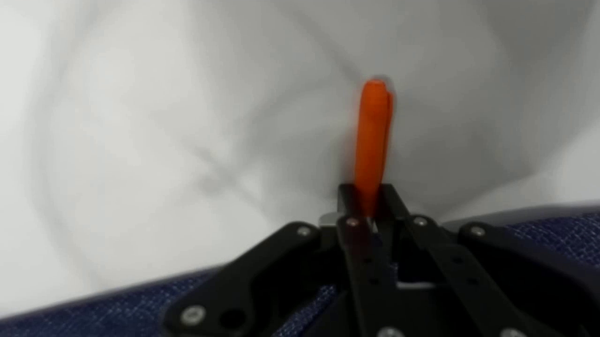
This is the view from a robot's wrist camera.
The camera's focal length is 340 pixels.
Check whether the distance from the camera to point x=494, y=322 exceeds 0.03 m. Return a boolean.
True
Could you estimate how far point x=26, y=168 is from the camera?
0.15 m
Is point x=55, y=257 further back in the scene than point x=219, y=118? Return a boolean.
True
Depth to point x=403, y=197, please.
0.18 m
